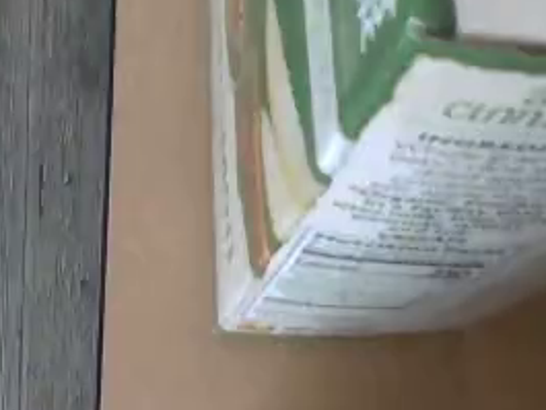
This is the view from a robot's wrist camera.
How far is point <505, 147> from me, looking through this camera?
14.9 cm
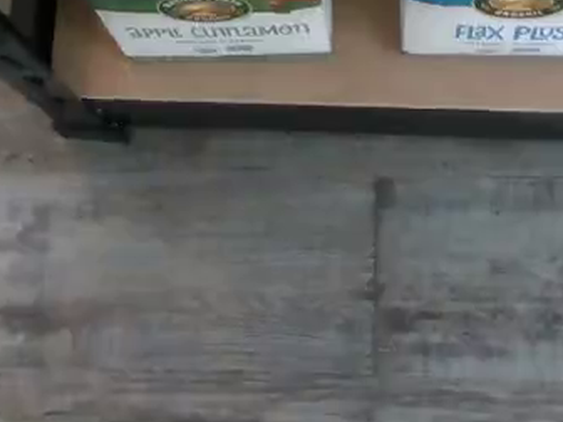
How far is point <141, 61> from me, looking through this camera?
61.9 cm
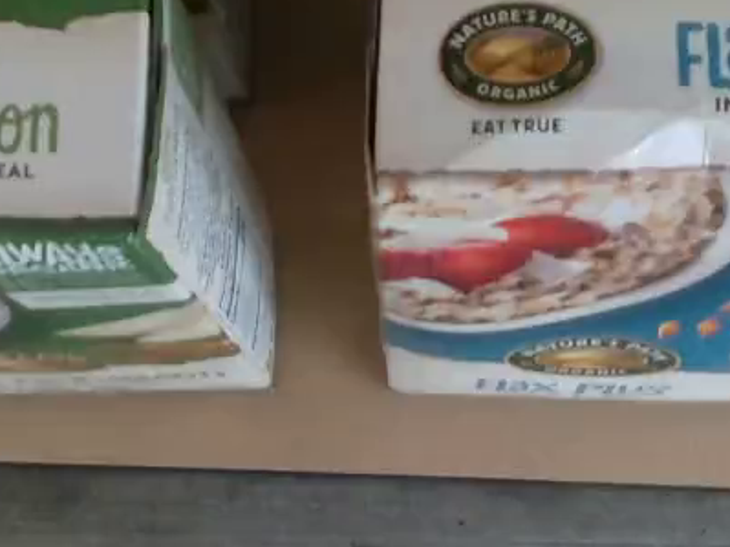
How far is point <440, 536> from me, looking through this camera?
46.5 cm
